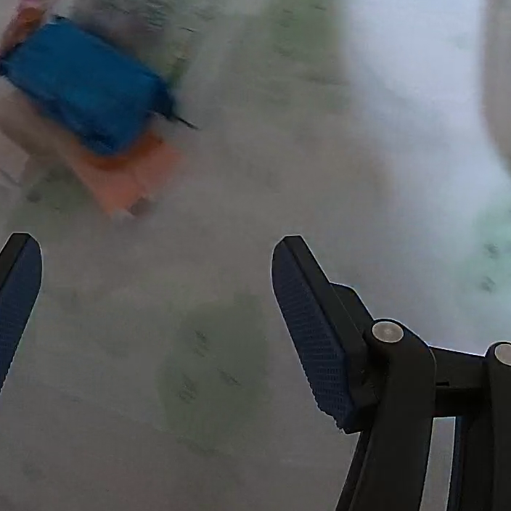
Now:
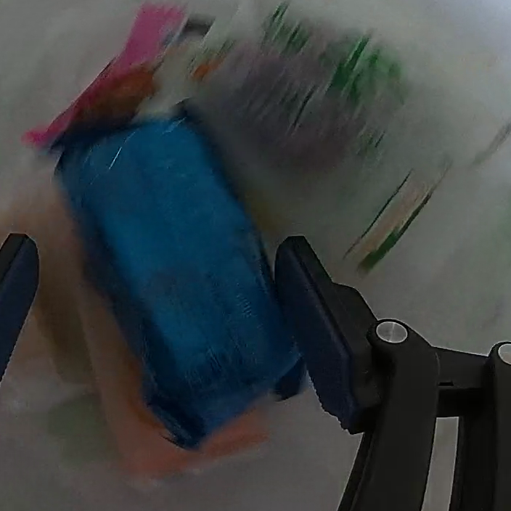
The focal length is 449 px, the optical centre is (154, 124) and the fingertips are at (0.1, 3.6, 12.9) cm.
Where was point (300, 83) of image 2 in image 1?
out of view
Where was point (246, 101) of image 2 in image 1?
[90, 12]
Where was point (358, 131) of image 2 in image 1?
[150, 9]
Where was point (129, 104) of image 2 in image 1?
[31, 25]
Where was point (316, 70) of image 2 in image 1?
out of view
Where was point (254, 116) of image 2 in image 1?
[96, 17]
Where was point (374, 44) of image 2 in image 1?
out of view
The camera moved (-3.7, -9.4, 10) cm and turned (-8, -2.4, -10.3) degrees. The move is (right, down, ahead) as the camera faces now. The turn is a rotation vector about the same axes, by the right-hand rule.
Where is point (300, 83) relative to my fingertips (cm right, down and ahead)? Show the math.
Same point in image 1: out of view, so can't triangulate
Estimated depth ≈ 11.6 cm
Right of the camera = (x − centre x) × depth ÷ focal length = (300 − 154) × 11.6 ÷ 449 = 3.8 cm
Down from the camera = (y − centre y) × depth ÷ focal length = (83 − 124) × 11.6 ÷ 449 = -1.1 cm
Offset = (right, down, depth) − fingertips = (3.8, -1.1, 11.6) − (0.1, 3.6, 12.9) = (3.7, -4.7, -1.3) cm
Between the fingers? no
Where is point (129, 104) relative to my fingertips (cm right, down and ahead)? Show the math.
Same point in image 1: (31, 25)
Lens distortion: too large to triangulate
Estimated depth ≈ 13.3 cm
Right of the camera = (x − centre x) × depth ÷ focal length = (129 − 154) × 13.3 ÷ 449 = -0.7 cm
Down from the camera = (y − centre y) × depth ÷ focal length = (104 − 124) × 13.3 ÷ 449 = -0.6 cm
Offset = (right, down, depth) − fingertips = (-0.7, -0.6, 13.3) − (0.1, 3.6, 12.9) = (-0.8, -4.2, 0.4) cm
Between the fingers? no
